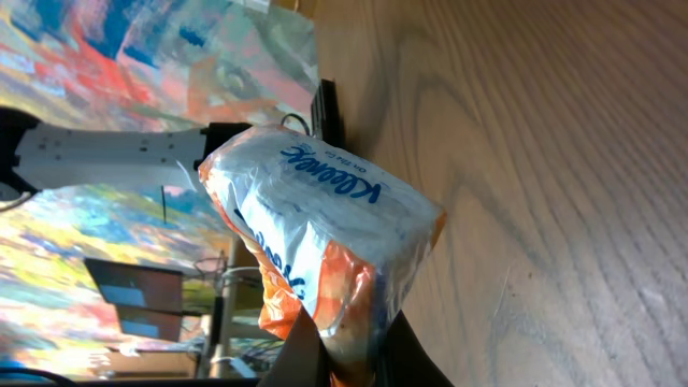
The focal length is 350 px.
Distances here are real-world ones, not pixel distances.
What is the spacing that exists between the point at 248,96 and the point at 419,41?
786 mm

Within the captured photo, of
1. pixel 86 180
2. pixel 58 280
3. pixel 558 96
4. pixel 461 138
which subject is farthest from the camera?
pixel 58 280

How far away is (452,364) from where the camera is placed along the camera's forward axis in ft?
0.734

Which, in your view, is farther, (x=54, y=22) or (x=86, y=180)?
(x=54, y=22)

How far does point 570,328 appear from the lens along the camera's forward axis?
15.8 centimetres

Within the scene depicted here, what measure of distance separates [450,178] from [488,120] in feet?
0.160

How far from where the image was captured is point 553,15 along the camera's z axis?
0.642 feet

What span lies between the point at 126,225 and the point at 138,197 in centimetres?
20.4

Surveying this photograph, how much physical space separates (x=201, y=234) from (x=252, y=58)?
3.071 ft

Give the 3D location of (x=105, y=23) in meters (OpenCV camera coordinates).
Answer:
(-0.574, -0.412, 0.843)

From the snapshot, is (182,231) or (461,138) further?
(182,231)

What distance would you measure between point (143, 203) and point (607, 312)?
5.084 feet

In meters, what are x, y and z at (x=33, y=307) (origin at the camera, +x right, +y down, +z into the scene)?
(-1.709, 0.647, 1.924)

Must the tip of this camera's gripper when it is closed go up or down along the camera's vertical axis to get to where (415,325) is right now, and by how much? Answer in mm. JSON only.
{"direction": "down", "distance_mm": 67}

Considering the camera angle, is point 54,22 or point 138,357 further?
point 138,357

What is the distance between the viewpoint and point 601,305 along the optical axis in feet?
0.484

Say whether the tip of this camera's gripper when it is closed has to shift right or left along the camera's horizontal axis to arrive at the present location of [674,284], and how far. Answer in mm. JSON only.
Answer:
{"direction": "right", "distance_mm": 122}

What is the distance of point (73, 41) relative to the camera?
2.856ft

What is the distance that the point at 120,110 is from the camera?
40.29 inches

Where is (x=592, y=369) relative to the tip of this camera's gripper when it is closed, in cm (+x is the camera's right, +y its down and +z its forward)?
(10.7, 4.1, 5.2)

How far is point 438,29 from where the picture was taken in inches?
12.05

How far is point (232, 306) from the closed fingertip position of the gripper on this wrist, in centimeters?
166.4

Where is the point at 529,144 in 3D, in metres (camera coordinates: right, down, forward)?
(0.107, -0.027, 0.196)

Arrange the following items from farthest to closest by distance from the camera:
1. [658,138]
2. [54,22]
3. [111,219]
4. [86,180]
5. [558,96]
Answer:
[111,219] → [54,22] → [86,180] → [558,96] → [658,138]

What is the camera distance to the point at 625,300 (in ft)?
0.459

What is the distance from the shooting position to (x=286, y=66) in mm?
966

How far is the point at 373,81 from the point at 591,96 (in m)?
0.283
